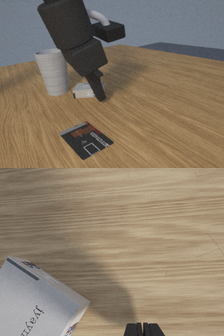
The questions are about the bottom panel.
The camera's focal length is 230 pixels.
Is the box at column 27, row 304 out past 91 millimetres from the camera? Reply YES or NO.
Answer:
YES
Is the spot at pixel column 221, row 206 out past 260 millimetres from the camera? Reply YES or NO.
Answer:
NO
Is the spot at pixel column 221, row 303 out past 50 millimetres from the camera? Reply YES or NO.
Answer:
YES
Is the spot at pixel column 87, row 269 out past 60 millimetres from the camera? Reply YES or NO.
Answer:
YES
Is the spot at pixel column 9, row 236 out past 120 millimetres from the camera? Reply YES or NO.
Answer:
YES
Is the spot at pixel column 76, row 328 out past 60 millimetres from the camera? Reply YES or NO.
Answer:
YES
